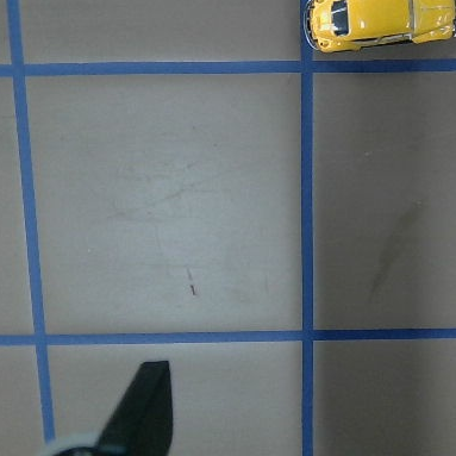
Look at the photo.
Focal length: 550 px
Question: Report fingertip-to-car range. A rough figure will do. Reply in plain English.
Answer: The car is located 31 cm from the end effector's fingertips.

